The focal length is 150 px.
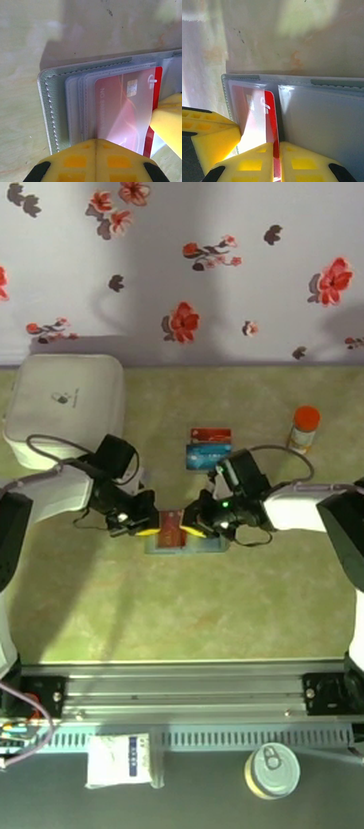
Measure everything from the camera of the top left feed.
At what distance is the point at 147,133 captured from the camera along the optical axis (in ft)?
0.399

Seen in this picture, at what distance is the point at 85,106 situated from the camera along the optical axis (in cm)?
8.1

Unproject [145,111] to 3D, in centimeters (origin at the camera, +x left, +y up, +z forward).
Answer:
(-4.0, -1.5, 10.9)

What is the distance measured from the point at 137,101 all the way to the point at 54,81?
57 millimetres

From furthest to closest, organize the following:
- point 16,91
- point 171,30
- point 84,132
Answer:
point 171,30 → point 84,132 → point 16,91

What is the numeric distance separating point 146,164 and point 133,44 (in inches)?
2.70

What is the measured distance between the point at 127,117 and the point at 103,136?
21mm

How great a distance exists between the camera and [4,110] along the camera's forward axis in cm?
6.8

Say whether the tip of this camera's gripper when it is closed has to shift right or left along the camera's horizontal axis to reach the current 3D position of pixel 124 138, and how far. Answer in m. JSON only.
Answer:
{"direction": "right", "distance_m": 0.021}

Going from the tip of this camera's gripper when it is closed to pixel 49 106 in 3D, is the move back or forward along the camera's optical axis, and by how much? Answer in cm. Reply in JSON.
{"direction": "back", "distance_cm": 1.8}

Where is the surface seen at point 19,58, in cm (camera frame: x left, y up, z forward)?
(3.0, 1.4, 6.3)

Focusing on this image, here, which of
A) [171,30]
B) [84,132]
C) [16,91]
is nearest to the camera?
[16,91]

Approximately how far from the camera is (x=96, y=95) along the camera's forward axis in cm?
8.2

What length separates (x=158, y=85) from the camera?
0.354 ft

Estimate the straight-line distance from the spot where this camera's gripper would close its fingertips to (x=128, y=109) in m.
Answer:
0.028

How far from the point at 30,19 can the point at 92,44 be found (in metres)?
0.032

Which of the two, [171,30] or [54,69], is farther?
[171,30]

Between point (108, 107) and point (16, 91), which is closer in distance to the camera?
point (16, 91)

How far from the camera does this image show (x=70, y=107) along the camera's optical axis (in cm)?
7.9

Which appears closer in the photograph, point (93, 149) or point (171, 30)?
point (93, 149)

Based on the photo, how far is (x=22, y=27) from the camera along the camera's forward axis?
0.060 meters

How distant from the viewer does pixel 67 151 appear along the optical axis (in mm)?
75

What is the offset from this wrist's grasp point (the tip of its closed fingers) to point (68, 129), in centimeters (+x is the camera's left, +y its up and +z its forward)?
(1.6, 0.8, -0.9)

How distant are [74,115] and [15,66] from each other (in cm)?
3.8

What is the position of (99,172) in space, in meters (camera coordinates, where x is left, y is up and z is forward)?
(-0.003, -0.032, 0.058)

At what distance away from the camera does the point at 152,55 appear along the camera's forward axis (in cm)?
10.6
